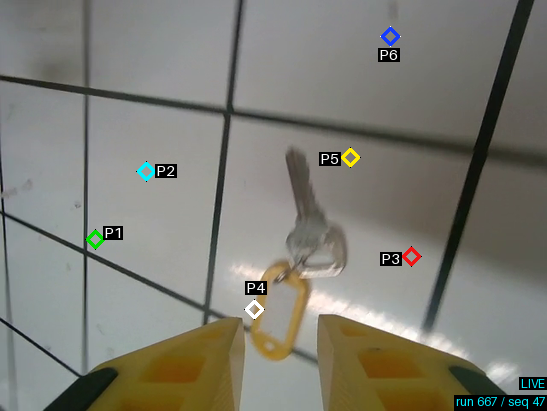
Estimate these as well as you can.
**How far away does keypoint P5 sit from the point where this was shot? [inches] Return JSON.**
{"result_in": 5.1}

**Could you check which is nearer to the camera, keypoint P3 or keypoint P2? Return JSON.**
{"result": "keypoint P3"}

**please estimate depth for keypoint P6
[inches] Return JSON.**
{"result_in": 4.5}

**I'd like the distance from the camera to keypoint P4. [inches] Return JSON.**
{"result_in": 6.3}

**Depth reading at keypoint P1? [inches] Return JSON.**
{"result_in": 8.3}

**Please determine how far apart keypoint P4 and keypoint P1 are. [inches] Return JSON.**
{"result_in": 4.6}

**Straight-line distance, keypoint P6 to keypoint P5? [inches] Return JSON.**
{"result_in": 1.7}

